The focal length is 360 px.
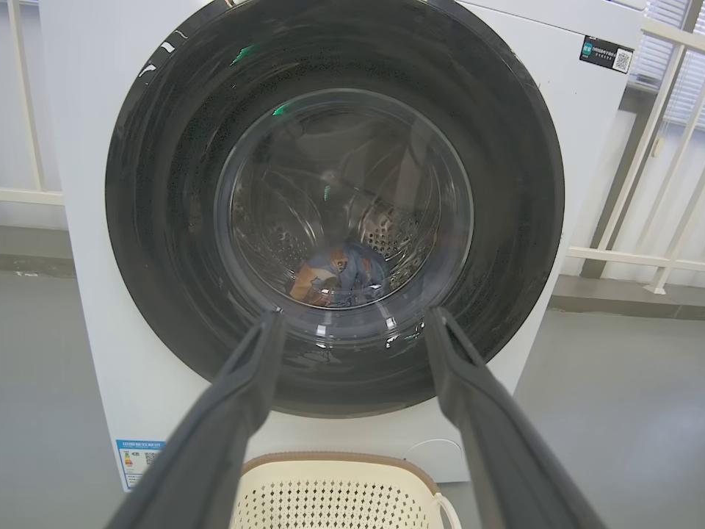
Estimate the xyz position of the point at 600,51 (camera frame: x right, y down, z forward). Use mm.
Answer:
(254, -219, 342)

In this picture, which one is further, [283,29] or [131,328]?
[131,328]

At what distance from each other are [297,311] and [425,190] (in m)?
0.223

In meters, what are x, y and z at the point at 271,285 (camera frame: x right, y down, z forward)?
(-0.104, 0.027, 0.464)

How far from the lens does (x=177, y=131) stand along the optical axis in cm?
32.7

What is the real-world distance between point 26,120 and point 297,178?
933mm

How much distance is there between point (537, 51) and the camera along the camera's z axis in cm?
33.8

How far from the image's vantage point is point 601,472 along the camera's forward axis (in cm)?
65.6

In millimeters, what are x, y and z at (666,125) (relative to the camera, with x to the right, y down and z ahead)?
(946, -419, 1000)

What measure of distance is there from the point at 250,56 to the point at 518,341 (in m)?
0.459

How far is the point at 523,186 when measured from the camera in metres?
0.355

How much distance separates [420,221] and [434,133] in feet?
0.368

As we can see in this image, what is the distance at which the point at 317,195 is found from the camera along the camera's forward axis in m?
0.437

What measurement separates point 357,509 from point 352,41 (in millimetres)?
587

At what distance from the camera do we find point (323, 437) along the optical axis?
1.704ft

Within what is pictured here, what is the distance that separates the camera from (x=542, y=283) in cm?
39.4

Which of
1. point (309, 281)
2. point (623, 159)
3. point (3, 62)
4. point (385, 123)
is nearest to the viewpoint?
point (385, 123)

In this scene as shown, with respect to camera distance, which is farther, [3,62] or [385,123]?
[3,62]

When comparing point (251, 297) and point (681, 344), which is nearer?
point (251, 297)

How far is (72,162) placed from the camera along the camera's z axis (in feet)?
1.120

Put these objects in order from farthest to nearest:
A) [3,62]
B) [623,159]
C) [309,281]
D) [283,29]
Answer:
[623,159] > [3,62] > [309,281] > [283,29]

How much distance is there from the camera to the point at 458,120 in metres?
0.341

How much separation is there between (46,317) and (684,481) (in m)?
1.464
